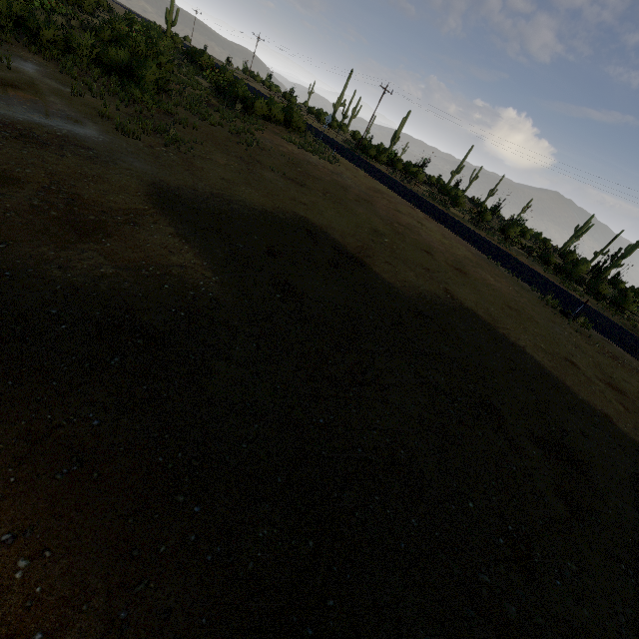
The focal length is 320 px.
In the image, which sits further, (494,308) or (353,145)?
(353,145)

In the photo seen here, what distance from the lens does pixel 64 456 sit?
2807mm

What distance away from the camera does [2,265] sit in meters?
4.22

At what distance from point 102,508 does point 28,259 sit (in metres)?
3.83

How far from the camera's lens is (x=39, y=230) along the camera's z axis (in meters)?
5.08

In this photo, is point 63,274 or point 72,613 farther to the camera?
point 63,274

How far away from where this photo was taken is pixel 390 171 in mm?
42312

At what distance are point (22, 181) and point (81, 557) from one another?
6758 mm

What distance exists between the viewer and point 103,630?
82.7 inches

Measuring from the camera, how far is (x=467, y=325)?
9.69m

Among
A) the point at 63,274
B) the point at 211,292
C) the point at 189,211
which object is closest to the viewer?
the point at 63,274

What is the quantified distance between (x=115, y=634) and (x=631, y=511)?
26.5ft

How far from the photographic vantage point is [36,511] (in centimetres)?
243

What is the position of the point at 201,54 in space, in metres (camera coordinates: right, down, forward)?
(-14.26, -31.94, 38.50)

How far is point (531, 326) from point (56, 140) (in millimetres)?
16257

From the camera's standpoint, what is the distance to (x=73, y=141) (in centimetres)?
823

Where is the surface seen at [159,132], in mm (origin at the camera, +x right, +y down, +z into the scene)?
(-6046, -7063, 12055)

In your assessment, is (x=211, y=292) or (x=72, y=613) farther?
(x=211, y=292)

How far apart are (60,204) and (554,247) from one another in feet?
273

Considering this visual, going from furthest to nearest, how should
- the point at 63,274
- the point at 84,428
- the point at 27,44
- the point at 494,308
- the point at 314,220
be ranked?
1. the point at 27,44
2. the point at 494,308
3. the point at 314,220
4. the point at 63,274
5. the point at 84,428

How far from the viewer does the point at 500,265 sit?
1992 centimetres

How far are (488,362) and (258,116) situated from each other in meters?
25.0

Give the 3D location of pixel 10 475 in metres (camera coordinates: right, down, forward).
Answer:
(-2.45, 1.24, 2.53)
